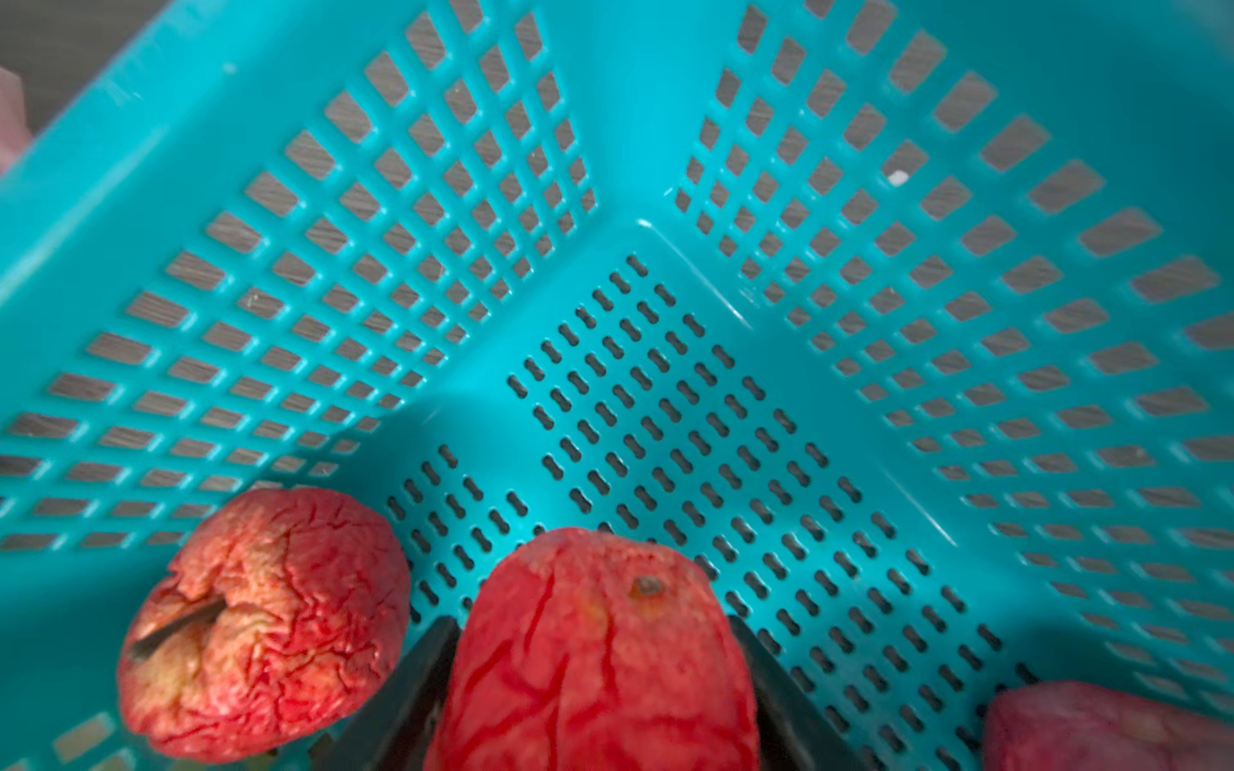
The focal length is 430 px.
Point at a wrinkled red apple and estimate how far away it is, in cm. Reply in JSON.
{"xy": [594, 669], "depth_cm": 6.6}
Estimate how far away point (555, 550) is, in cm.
8.1
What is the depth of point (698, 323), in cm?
15.9
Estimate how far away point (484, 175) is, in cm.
11.5
